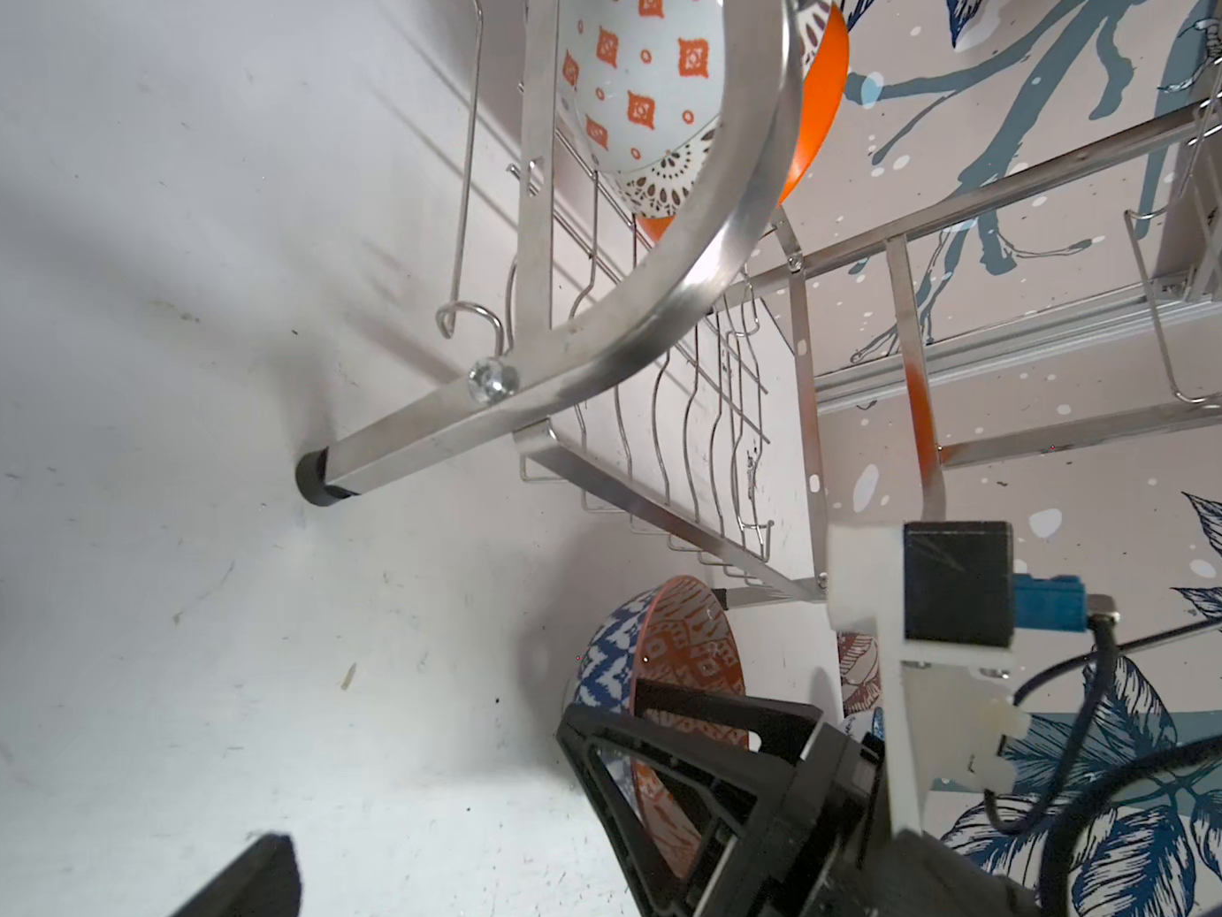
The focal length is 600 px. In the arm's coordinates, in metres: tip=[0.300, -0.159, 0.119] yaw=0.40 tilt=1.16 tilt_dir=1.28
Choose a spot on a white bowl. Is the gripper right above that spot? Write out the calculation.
White bowl: at (644, 82)
Where the gripper would land: (224, 815)
Offset right in the picture: about 0.049 m
Offset up in the picture: about 0.216 m
Picture right, in the arm's axes = (cos(yaw), sin(yaw)) = (cos(0.40), sin(0.40)) = (0.921, 0.389)
Picture up, in the arm's axes = (-sin(yaw), cos(yaw)) = (-0.389, 0.921)
Move = offset right * picture right + offset up * picture up = 0.049 * (0.921, 0.389) + 0.216 * (-0.389, 0.921) = (-0.039, 0.218) m
Goal = tip + move = (0.300, -0.159) + (-0.039, 0.218) = (0.261, 0.059) m
Length of the move = sqrt((-0.039)^2 + 0.218^2) = 0.221 m
Lined up (within 0.02 m)? 0.221 >= 0.02, so no
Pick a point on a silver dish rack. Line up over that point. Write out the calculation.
Silver dish rack: at (695, 266)
Where the gripper would land: (224, 815)
Offset right in the picture: about 0.001 m
Offset up in the picture: about 0.095 m
Picture right, in the arm's axes = (cos(yaw), sin(yaw)) = (cos(0.40), sin(0.40)) = (0.921, 0.389)
Picture up, in the arm's axes = (-sin(yaw), cos(yaw)) = (-0.389, 0.921)
Move = offset right * picture right + offset up * picture up = 0.001 * (0.921, 0.389) + 0.095 * (-0.389, 0.921) = (-0.036, 0.088) m
Goal = tip + move = (0.300, -0.159) + (-0.036, 0.088) = (0.264, -0.071) m
Length of the move = sqrt((-0.036)^2 + 0.088^2) = 0.095 m
Lined up already (within 0.02 m)? 0.095 >= 0.02, so no
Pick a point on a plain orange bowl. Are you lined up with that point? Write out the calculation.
Plain orange bowl: at (828, 91)
Where the gripper would land: (224, 815)
Offset right in the picture: about 0.108 m
Offset up in the picture: about 0.239 m
Picture right, in the arm's axes = (cos(yaw), sin(yaw)) = (cos(0.40), sin(0.40)) = (0.921, 0.389)
Picture up, in the arm's axes = (-sin(yaw), cos(yaw)) = (-0.389, 0.921)
Move = offset right * picture right + offset up * picture up = 0.108 * (0.921, 0.389) + 0.239 * (-0.389, 0.921) = (0.006, 0.262) m
Goal = tip + move = (0.300, -0.159) + (0.006, 0.262) = (0.306, 0.103) m
Length of the move = sqrt(0.006^2 + 0.262^2) = 0.262 m
Lined up (within 0.02 m)? 0.262 >= 0.02, so no
